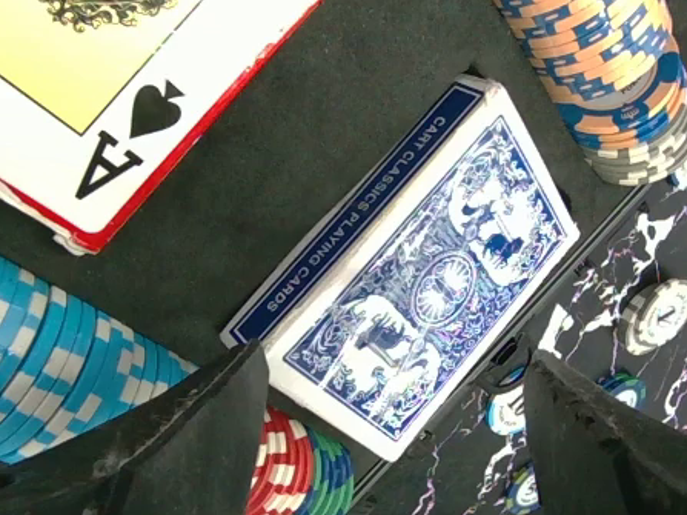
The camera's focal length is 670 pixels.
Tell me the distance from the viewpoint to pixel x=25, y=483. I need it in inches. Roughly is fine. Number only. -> 3
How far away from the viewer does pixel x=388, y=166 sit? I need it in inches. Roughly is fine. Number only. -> 6
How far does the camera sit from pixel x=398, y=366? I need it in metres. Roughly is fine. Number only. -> 0.18
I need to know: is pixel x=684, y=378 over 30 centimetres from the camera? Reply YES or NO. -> YES
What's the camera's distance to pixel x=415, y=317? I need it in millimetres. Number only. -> 174
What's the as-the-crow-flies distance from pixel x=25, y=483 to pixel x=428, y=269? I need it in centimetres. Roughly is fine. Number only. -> 11
